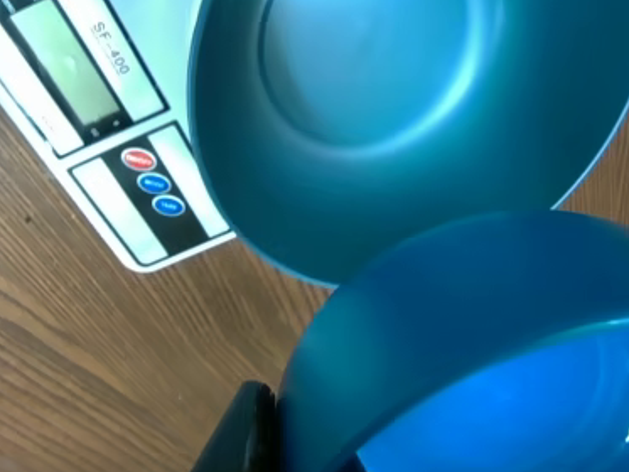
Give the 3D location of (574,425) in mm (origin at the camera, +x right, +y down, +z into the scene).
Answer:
(53, 39, 115)

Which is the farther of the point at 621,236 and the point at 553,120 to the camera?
the point at 553,120

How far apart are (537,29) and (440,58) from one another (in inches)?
1.61

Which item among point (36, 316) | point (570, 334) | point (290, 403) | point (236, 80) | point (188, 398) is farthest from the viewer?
point (188, 398)

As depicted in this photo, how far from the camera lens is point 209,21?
0.157 m

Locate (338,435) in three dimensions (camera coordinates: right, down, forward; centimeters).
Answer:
(0.3, 2.4, 6.6)

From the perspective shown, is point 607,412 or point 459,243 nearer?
point 459,243

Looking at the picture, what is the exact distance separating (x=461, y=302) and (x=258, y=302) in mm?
279

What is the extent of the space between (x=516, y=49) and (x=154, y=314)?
0.240 meters

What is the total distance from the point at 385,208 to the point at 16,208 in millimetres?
178

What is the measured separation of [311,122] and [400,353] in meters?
0.186

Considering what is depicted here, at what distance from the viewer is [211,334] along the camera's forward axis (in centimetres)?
34.9

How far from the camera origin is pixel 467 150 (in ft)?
0.837

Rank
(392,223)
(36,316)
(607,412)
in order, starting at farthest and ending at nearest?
(36,316), (392,223), (607,412)

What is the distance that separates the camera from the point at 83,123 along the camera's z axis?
0.233 meters

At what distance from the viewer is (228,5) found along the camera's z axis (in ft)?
0.610

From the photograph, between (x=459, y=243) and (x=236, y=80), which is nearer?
(x=459, y=243)

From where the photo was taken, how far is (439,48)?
246mm

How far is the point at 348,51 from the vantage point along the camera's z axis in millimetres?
235

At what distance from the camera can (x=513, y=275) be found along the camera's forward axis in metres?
0.076

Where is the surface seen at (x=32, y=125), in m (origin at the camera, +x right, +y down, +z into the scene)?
(-0.122, -0.048, 0.229)

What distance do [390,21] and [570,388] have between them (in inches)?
6.82

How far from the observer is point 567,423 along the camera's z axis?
0.115m
